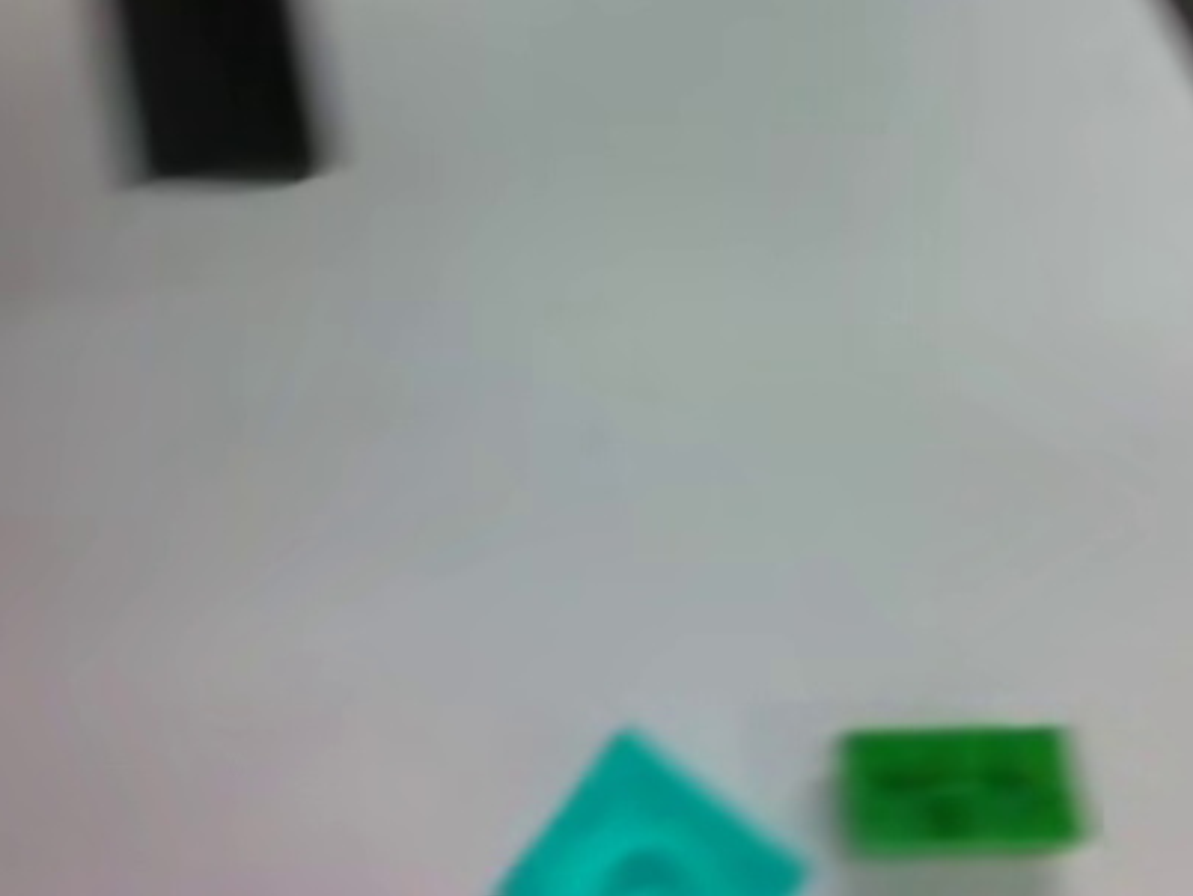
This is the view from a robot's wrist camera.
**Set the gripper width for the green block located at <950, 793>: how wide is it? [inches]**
My estimate is 0.7 in.

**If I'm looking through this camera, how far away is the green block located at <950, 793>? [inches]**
Somewhere near 9.8 in.

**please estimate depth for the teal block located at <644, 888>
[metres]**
The depth is 0.246 m.

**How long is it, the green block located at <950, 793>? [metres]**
0.032 m end to end.

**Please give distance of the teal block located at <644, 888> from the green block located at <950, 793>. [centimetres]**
They're about 4.4 cm apart.

